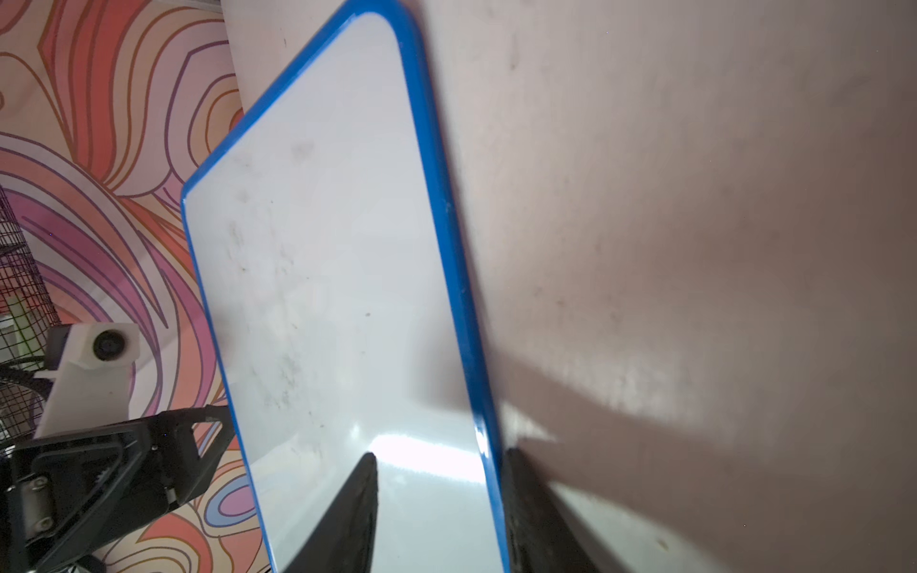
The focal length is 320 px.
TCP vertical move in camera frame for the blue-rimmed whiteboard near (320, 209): Up
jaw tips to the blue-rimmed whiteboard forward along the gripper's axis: 6.7 centimetres
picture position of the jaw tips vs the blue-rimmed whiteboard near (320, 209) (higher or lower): Lower
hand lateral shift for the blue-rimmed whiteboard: Left 5.1 centimetres
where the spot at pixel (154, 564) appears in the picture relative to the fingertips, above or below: Below
